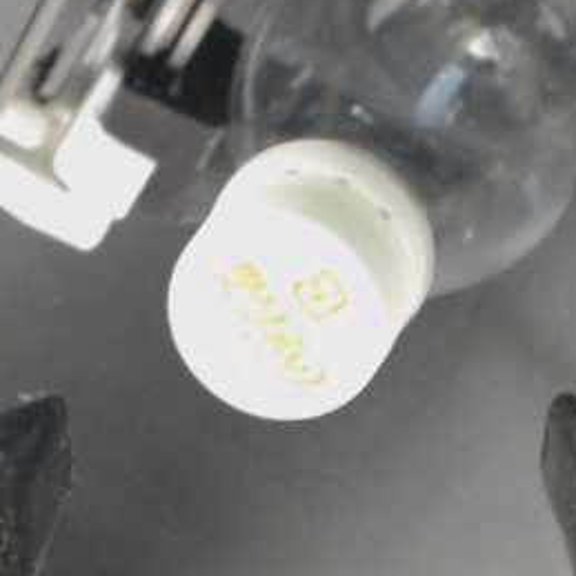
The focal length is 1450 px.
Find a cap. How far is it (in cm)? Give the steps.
Position in the image: (299, 285)
Edge pixels: (220, 401), (379, 162)
Span in pixels = √((379 - 220)² + (401 - 162)²) = 287 px
Real span ≈ 4.1 cm
Depth = focal length × real span / span in pixels = 1450 × 4.1 / 287 = 20.7 cm
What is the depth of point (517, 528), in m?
0.419
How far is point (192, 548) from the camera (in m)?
0.457
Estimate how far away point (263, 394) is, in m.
0.205
